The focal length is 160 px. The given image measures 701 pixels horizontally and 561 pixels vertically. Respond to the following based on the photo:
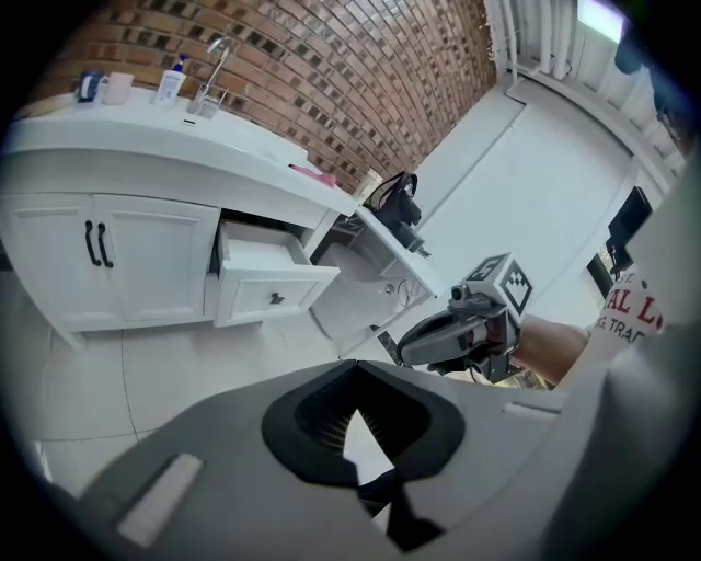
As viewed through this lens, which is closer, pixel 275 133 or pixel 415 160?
pixel 275 133

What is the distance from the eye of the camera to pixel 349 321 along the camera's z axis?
3.125 feet

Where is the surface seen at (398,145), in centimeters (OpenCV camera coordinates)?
(34.4, -100.9, 104.6)

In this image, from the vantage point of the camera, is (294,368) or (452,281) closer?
(294,368)

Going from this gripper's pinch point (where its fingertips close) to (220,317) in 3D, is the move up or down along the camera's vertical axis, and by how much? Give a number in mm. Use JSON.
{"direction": "down", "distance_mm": 52}

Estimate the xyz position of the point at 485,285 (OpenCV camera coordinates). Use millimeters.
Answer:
(152, 10, 160)

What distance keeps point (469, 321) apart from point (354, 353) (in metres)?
1.123

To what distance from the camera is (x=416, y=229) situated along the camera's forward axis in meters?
1.326

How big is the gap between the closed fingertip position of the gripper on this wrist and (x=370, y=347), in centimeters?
130.5

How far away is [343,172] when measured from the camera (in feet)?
3.229

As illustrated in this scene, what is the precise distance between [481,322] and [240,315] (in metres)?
0.515

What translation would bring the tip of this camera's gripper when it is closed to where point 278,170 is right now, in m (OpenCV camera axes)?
(-0.179, -0.300, 0.214)

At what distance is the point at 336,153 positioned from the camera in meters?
0.854

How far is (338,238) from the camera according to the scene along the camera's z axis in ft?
4.398

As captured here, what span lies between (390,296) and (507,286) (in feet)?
2.344

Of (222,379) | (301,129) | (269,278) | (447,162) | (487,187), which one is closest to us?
(269,278)

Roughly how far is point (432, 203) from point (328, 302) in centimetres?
117.1

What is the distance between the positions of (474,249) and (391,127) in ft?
3.472

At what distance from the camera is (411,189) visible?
991 millimetres

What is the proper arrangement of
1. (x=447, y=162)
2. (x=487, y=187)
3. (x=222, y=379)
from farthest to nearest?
(x=447, y=162) > (x=487, y=187) > (x=222, y=379)

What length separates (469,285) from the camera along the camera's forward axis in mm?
198

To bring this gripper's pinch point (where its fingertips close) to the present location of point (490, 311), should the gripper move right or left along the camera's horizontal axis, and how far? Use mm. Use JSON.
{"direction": "right", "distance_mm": 141}

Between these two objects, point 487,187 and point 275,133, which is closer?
point 275,133

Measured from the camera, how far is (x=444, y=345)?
0.147 m

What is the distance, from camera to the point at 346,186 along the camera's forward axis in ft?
3.589

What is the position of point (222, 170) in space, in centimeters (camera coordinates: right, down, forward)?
(-28.2, -23.1, 26.6)

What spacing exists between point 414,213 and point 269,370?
122.2 cm
